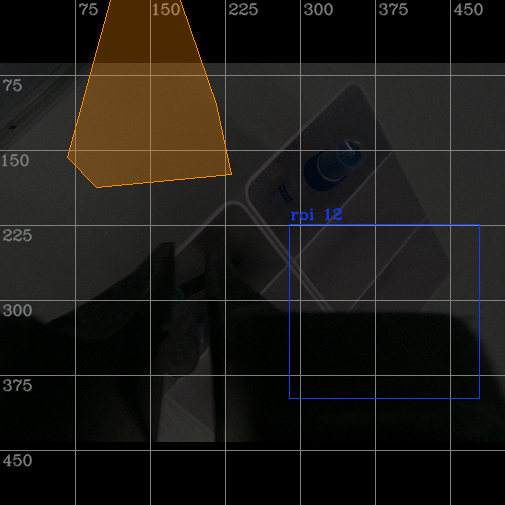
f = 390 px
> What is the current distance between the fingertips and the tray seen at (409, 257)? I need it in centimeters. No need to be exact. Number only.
23
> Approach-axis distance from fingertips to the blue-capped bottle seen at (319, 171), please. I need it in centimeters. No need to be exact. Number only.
8
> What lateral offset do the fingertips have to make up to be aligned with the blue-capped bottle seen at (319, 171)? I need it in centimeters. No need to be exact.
right: 7
